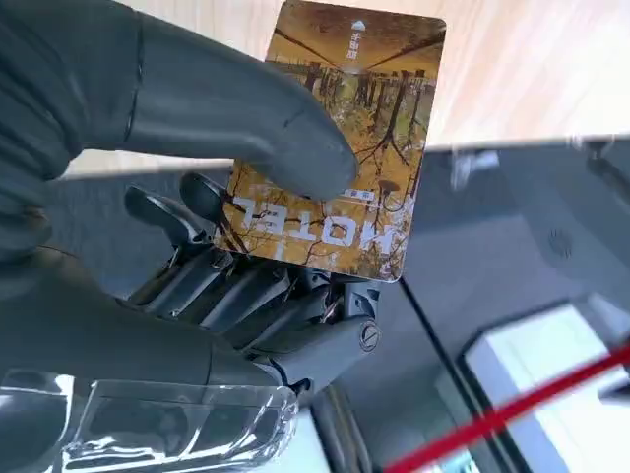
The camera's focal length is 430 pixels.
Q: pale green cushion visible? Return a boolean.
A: False
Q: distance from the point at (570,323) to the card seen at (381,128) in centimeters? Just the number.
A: 374
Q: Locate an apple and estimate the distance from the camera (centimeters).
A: Not visible.
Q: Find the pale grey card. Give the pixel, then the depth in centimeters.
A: No pale grey card visible.
